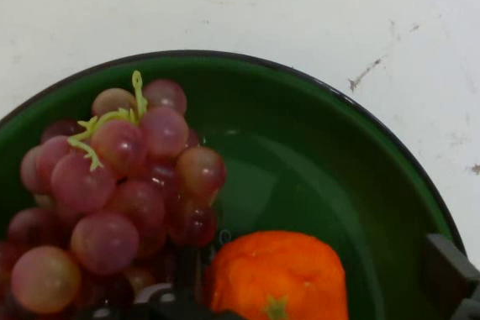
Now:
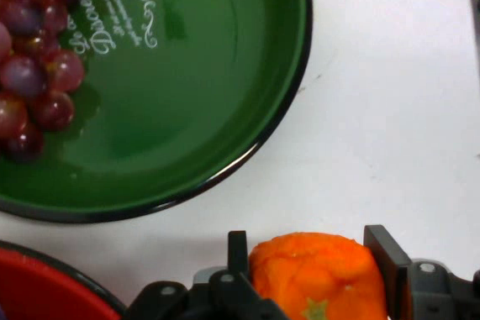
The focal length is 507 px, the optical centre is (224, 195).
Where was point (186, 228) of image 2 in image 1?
out of view
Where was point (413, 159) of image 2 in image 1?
out of view
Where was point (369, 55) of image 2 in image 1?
out of view
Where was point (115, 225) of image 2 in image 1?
out of view
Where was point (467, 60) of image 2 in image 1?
out of view
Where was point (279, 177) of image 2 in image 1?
out of view
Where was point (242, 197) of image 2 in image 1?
out of view
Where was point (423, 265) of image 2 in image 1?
moved
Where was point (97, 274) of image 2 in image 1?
out of view
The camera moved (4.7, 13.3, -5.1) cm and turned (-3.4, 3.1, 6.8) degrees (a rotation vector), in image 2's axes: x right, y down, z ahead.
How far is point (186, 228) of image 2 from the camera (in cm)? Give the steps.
Same point in image 1: out of view, so can't triangulate
Depth: about 26.0 cm
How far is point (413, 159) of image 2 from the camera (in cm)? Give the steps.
Same point in image 1: out of view, so can't triangulate
Depth: about 27.4 cm
